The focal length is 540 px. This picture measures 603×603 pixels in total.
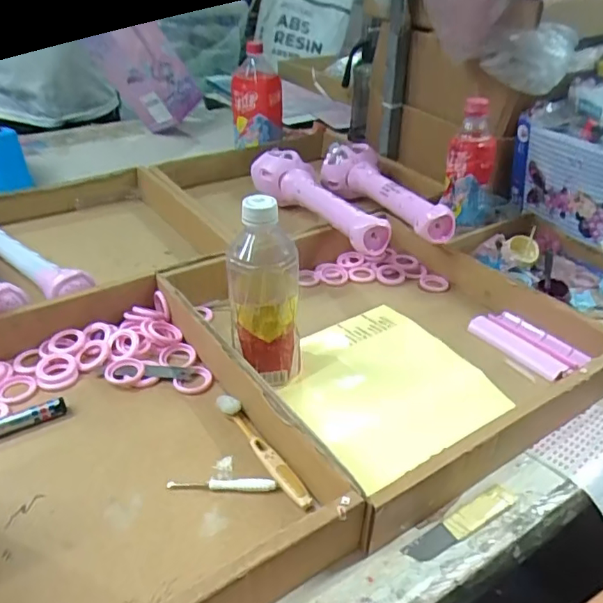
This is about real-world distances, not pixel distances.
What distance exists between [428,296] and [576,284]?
0.209 meters

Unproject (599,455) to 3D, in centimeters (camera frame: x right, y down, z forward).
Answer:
(26.1, 13.5, 47.8)

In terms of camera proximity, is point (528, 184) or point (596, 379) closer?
point (596, 379)

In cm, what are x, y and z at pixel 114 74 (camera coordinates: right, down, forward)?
(-38.3, -46.4, 111.5)

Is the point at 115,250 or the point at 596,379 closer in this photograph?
the point at 596,379

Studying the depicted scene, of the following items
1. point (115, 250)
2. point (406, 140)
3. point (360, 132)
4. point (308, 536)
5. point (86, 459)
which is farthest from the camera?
point (360, 132)

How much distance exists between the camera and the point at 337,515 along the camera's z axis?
0.356 m

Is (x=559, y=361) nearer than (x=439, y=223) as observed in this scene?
Yes

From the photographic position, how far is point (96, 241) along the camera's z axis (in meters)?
0.754

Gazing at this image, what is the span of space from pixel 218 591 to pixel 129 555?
10.0 cm

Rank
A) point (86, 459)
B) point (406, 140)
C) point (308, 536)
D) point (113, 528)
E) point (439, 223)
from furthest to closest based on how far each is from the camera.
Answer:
point (406, 140), point (439, 223), point (86, 459), point (113, 528), point (308, 536)

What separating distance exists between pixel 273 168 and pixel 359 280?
0.249m

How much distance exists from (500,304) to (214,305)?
344 millimetres

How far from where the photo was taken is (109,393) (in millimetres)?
520

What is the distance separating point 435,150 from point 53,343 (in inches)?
27.51

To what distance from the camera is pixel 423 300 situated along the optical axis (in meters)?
0.680

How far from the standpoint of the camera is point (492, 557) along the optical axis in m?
0.397

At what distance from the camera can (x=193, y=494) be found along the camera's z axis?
0.428 meters

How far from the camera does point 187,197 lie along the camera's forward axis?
30.74 inches

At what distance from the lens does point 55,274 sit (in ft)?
2.027

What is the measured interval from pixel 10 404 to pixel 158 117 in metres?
0.781

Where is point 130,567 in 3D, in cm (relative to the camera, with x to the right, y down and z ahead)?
(-11.8, 18.4, 37.5)

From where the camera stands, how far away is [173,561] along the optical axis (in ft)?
1.246
